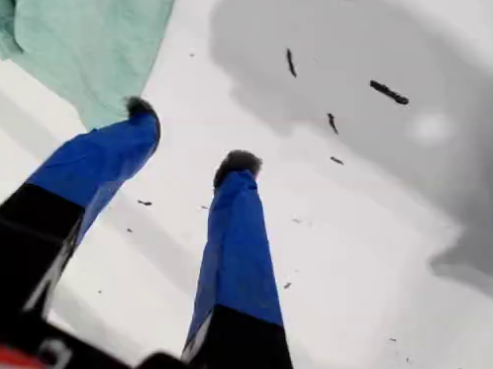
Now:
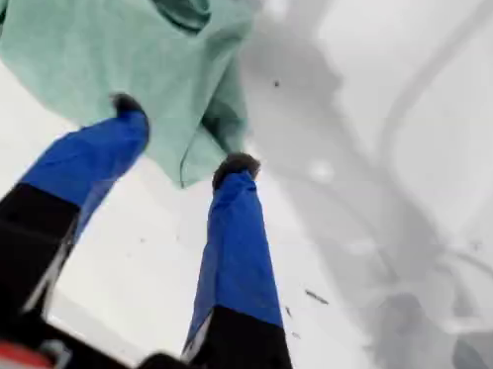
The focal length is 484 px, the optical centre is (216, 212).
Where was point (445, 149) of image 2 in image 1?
out of view
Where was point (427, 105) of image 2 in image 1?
out of view
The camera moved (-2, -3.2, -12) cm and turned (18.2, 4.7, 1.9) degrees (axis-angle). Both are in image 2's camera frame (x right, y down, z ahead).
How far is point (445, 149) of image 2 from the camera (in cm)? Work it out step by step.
Same point in image 1: out of view, so can't triangulate
Estimated depth: about 23.2 cm
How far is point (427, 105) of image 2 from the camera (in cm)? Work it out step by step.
Same point in image 1: out of view, so can't triangulate
Estimated depth: about 22.8 cm
